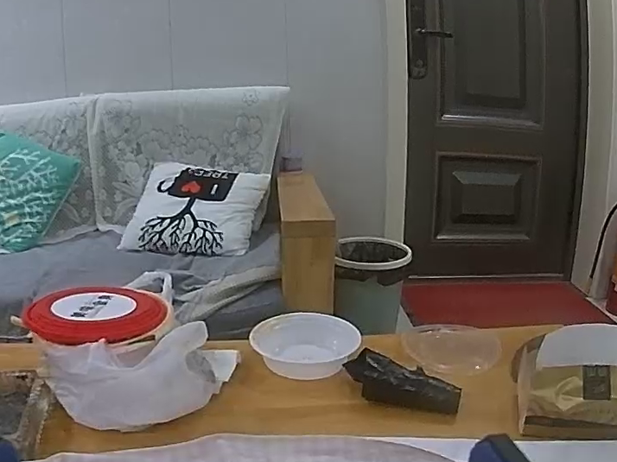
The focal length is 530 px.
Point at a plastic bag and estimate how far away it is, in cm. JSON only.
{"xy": [124, 387], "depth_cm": 51.3}
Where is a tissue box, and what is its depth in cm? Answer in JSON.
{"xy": [609, 399], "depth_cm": 44.4}
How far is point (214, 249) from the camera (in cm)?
146.9
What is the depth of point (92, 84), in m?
1.715
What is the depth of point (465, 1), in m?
1.754
